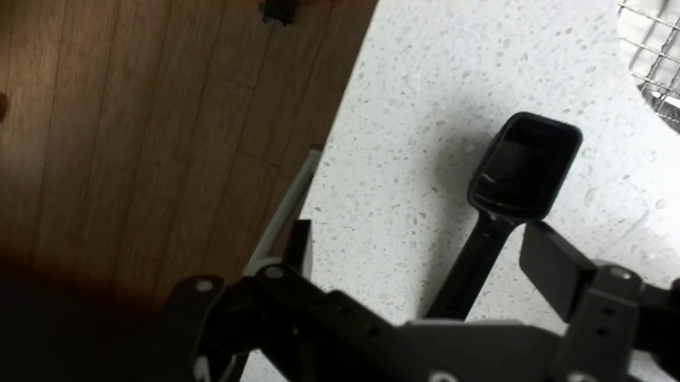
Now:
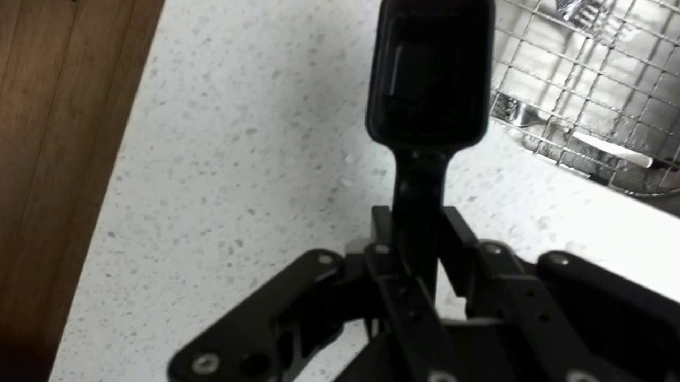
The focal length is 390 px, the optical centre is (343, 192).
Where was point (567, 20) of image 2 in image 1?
out of view
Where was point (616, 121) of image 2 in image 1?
out of view
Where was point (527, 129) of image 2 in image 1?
hidden
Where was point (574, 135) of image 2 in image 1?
[663, 98]
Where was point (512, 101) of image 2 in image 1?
hidden
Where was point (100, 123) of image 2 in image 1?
[152, 86]
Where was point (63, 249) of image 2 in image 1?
[126, 206]
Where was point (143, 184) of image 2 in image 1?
[347, 168]
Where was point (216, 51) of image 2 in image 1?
[417, 54]
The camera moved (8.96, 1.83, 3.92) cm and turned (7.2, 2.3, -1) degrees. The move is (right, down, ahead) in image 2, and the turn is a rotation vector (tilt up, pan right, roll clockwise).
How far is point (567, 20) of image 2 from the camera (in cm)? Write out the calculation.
In image 1: out of view, so can't triangulate
Estimated depth ≈ 38.3 cm
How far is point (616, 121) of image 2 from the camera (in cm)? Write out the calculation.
In image 1: out of view, so can't triangulate
Estimated depth ≈ 40.6 cm
